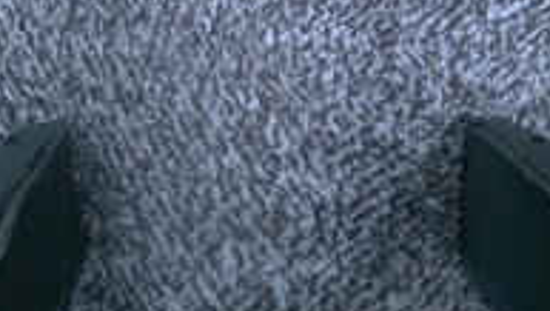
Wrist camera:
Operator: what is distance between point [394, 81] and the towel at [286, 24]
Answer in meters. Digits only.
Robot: 0.02
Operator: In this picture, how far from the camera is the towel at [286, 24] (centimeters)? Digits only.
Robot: 10
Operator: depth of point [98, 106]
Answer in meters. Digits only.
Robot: 0.09
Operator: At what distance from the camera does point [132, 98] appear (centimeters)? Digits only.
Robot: 9
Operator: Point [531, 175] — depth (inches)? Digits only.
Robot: 3
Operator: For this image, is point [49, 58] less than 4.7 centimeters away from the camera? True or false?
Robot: False
